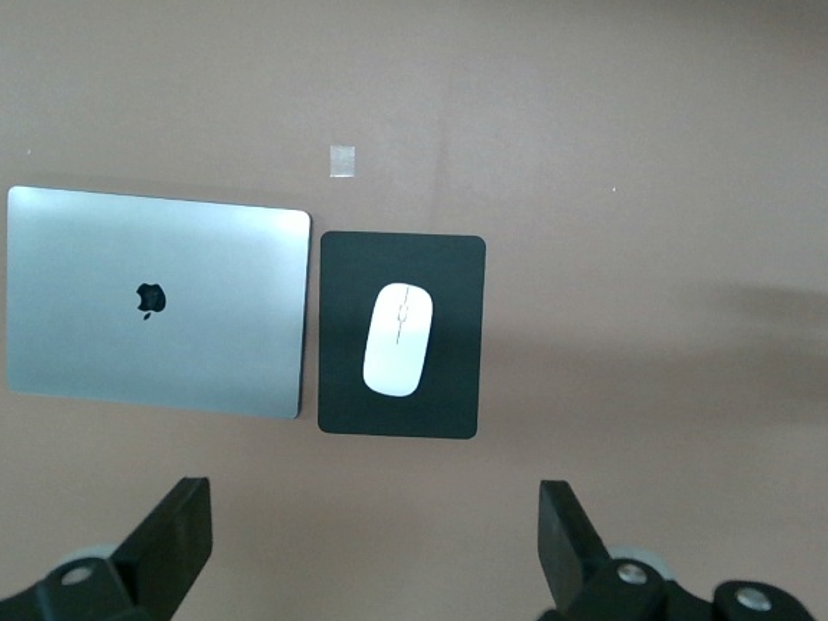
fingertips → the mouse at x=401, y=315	38.3 centimeters.
